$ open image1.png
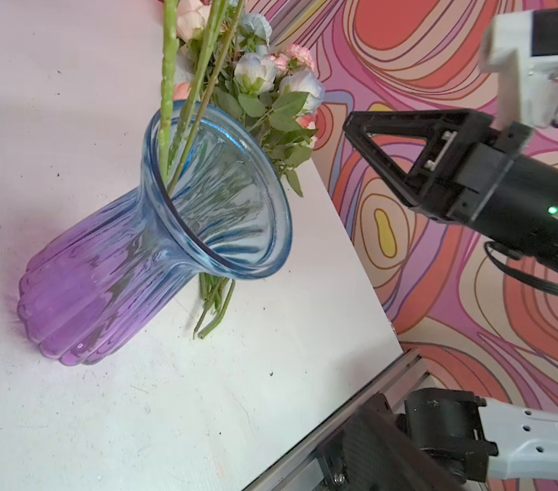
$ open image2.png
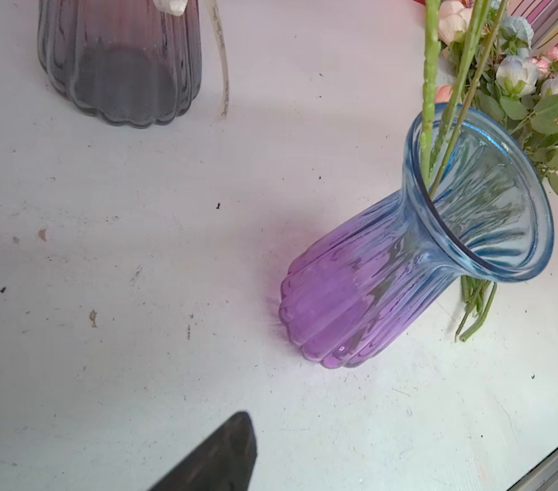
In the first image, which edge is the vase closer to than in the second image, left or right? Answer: Left.
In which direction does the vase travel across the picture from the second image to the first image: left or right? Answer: Left.
